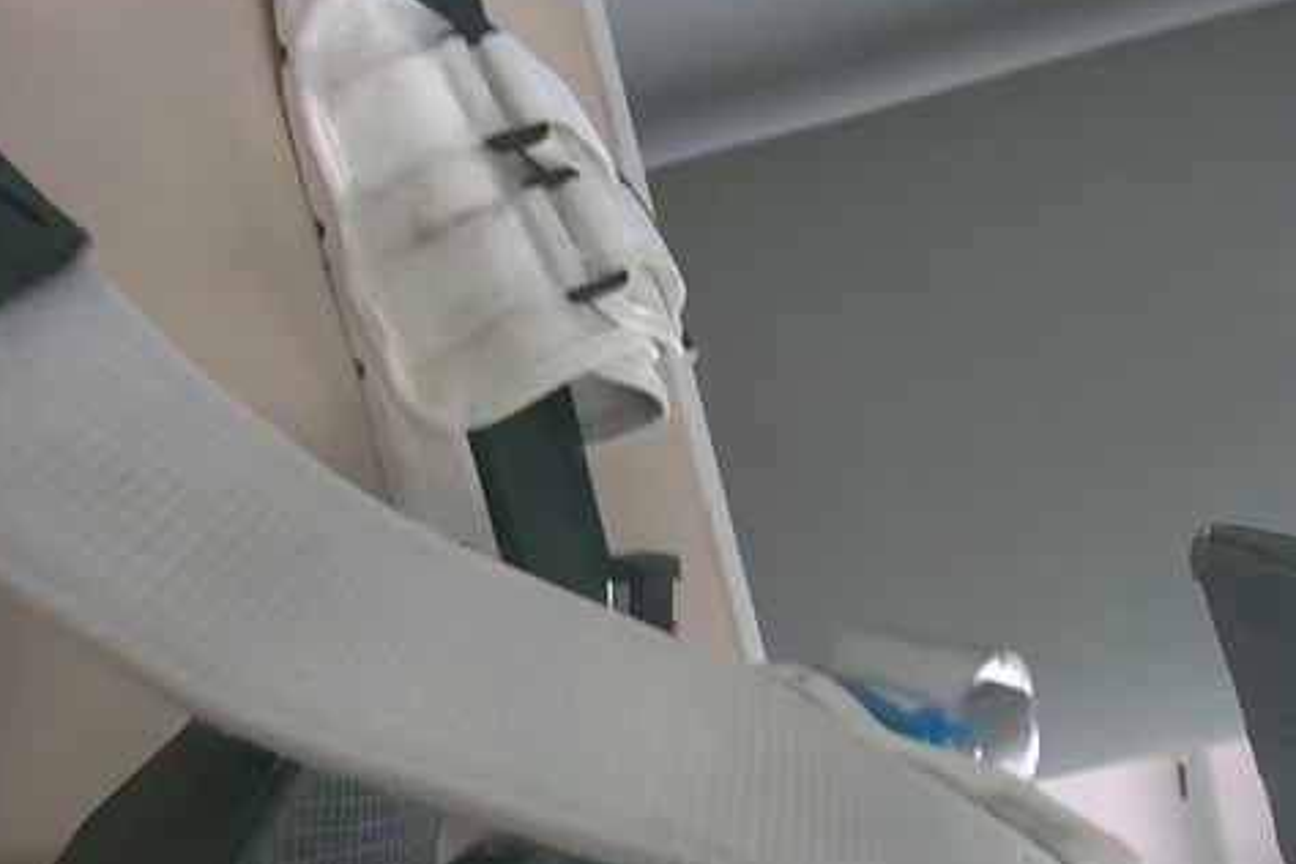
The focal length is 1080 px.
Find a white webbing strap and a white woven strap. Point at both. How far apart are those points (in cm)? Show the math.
White webbing strap: at (684, 791), depth: about 6.8 cm
White woven strap: at (490, 225), depth: about 25.8 cm
Gap in the image plane: about 10.8 cm
Depth gap = 25.8 - 6.8 = 19.0 cm
Total distance = sqrt(gap in the image plane^2 + depth gap^2) = sqrt(10.8^2 + 19.0^2) = 21.9 cm
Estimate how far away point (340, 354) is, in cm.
26.0
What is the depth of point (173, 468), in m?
0.067
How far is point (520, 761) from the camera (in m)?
0.067
